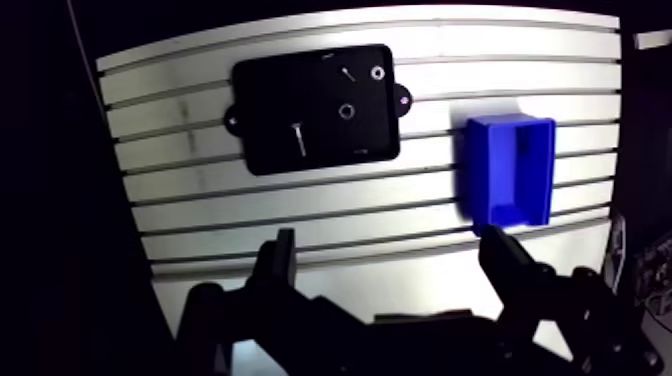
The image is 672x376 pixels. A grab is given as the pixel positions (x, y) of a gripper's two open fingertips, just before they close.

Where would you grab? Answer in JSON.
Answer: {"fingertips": [[323, 151], [325, 172]]}

